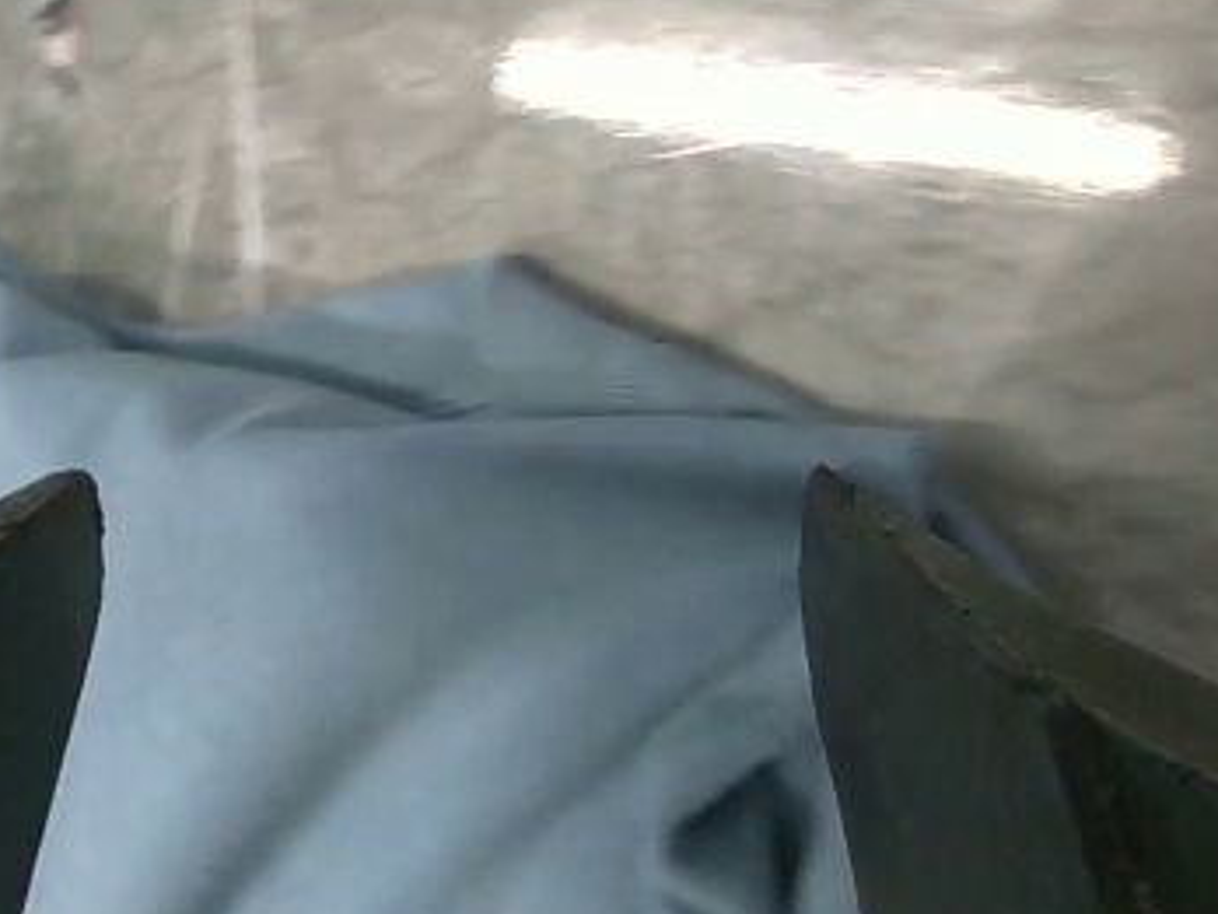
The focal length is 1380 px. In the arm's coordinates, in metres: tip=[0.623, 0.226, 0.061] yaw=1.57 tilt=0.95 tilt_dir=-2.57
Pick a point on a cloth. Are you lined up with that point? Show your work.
Cloth: pixel (446, 859)
Going straight down, the gripper lands at: (603, 458)
Error right in the image ~ -0.018 m
Error up in the image ~ -0.055 m
Image right, in the arm's axes = (cos(yaw), sin(yaw)) = (cos(1.57), sin(1.57)) = (0.001, 1.000)
Image up, in the arm's axes = (-sin(yaw), cos(yaw)) = (-1.000, 0.001)
Move = error right * image right + error up * image up = -0.018 * (0.001, 1.000) + (-0.055) * (-1.000, 0.001) = (0.055, -0.018) m
Goal = tip + move = (0.623, 0.226) + (0.055, -0.018) = (0.678, 0.208) m
Length of the move = sqrt(0.055**2 + (-0.018)**2) = 0.058 m
Lined up (within 0.02 m)? 0.058 >= 0.02, so no
